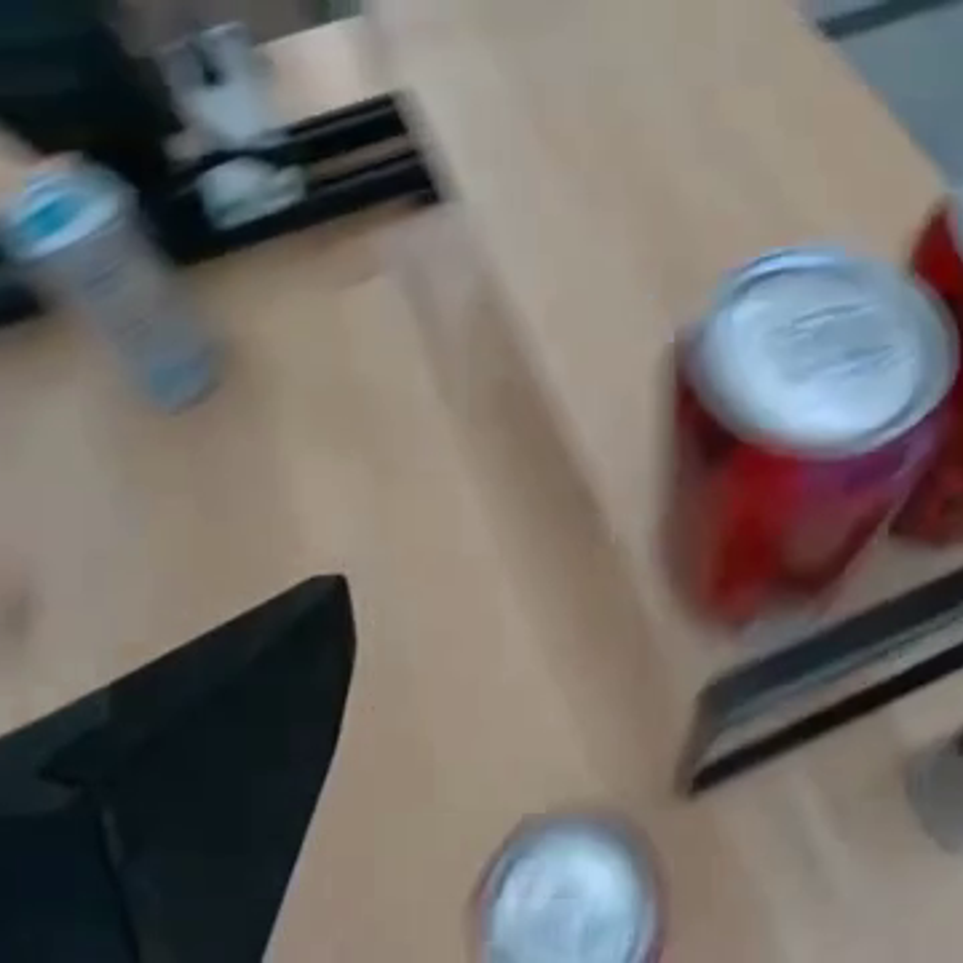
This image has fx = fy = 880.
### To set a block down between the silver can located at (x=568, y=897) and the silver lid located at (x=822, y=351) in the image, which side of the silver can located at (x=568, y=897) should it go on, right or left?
Right.

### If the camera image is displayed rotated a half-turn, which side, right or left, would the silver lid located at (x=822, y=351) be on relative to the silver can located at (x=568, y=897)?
Left.

